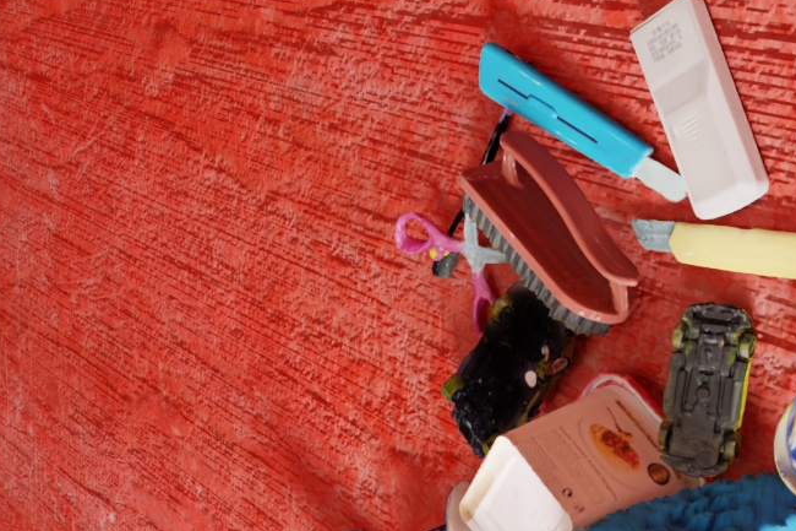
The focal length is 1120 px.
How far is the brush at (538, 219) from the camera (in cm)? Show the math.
Edge pixels: (483, 164), (626, 320)
True span parallel to the image plane ≈ 13.7 cm
Apparent span = √((626 - 483)² + (320 - 164)²) = 212 px
Depth = focal length × true span / apparent span = 1120 × 13.7 / 212 = 72.4 cm
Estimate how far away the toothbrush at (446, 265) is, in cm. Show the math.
Edge pixels: (499, 46), (447, 278)
True span parallel to the image plane ≈ 17.1 cm
Apparent span = √((499 - 447)² + (278 - 46)²) = 238 px
Depth = focal length × true span / apparent span = 1120 × 17.1 / 238 = 80.5 cm
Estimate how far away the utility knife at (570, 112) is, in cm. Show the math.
Edge pixels: (479, 62), (687, 193)
True span parallel to the image plane ≈ 15.8 cm
Apparent span = √((687 - 479)² + (193 - 62)²) = 246 px
Depth = focal length × true span / apparent span = 1120 × 15.8 / 246 = 71.9 cm
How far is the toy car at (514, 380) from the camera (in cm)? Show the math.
Edge pixels: (549, 310), (460, 433)
True span parallel to the image plane ≈ 10.8 cm
Apparent span = √((549 - 460)² + (433 - 310)²) = 152 px
Depth = focal length × true span / apparent span = 1120 × 10.8 / 152 = 79.6 cm
